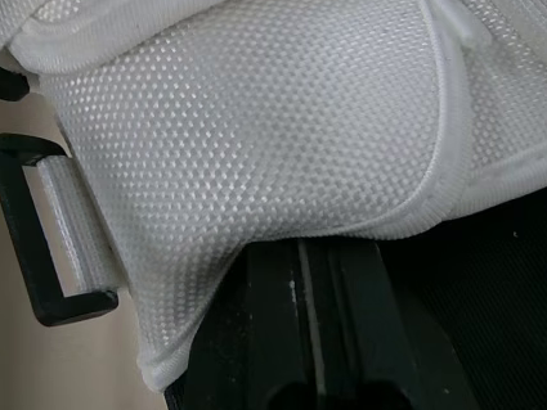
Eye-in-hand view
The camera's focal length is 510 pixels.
(1) Estimate the camera's range to point [22, 7]. Measure in mm.
Solution: It's 86 millimeters away.
(2) Estimate the camera's range to point [466, 45]. Measure in mm.
Solution: It's 83 millimeters away.
(3) Estimate the camera's range to point [216, 310]. Measure in mm.
Solution: It's 68 millimeters away.
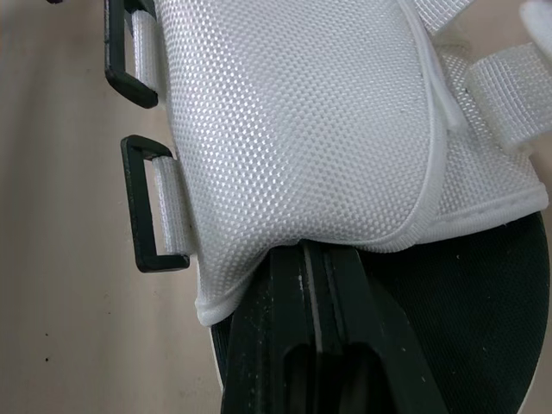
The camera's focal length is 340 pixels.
(4) Estimate the camera's range to point [135, 37]. Measure in mm.
Solution: It's 94 millimeters away.
(5) Estimate the camera's range to point [135, 179]. Measure in mm.
Solution: It's 78 millimeters away.
(6) Estimate the camera's range to point [511, 304]. Measure in mm.
Solution: It's 93 millimeters away.
